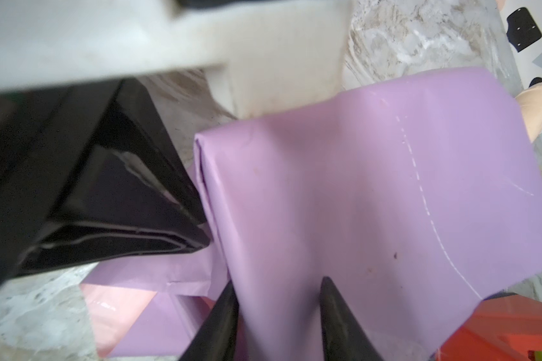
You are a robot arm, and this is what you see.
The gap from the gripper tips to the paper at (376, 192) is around 0.06 meters.
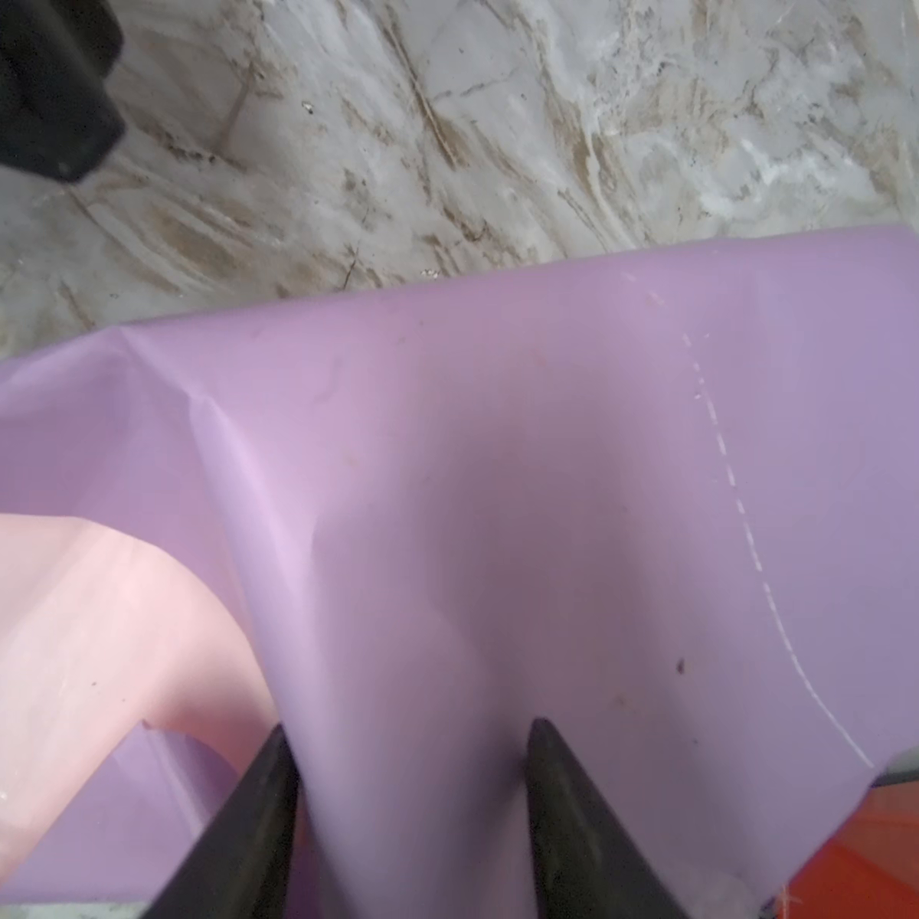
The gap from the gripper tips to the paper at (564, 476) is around 0.06 meters.
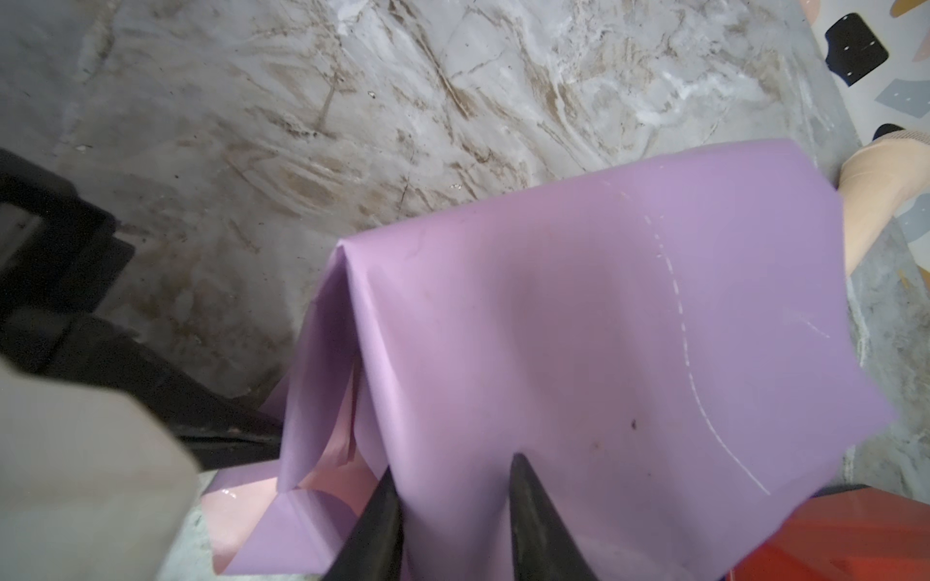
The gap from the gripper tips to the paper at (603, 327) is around 0.06 meters.
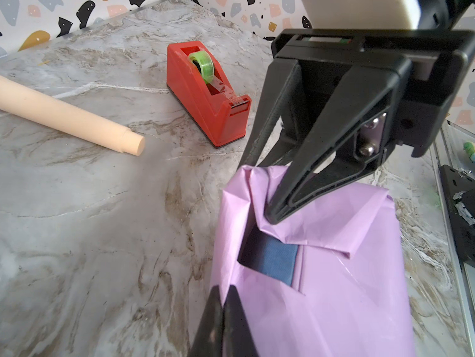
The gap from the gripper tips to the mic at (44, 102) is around 0.29 meters.
